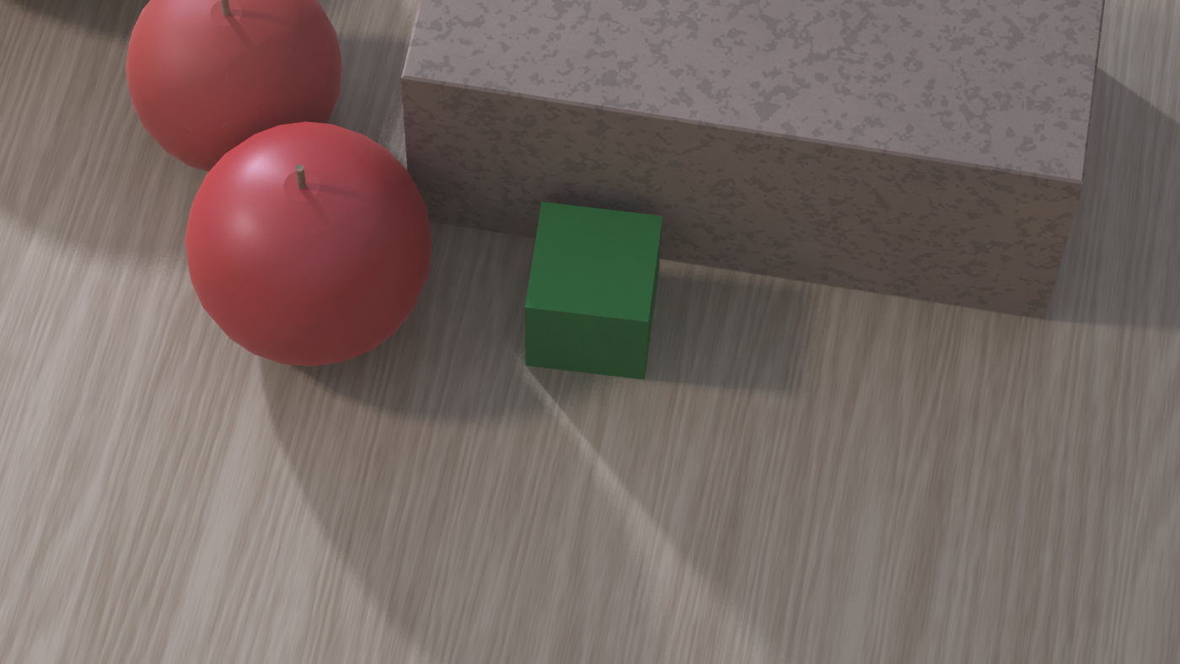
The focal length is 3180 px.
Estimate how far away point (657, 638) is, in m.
0.958
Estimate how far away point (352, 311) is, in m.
0.955
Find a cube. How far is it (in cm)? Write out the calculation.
Location: (592, 290)
Edge pixels: (582, 372), (601, 209)
Span in the image = √((601 - 582)² + (372 - 209)²) = 164 px
Actual span ≈ 5.2 cm
Depth = focal length · actual span / span in the image = 3180 · 5.2 / 164 = 100.8 cm
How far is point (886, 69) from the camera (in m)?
0.957
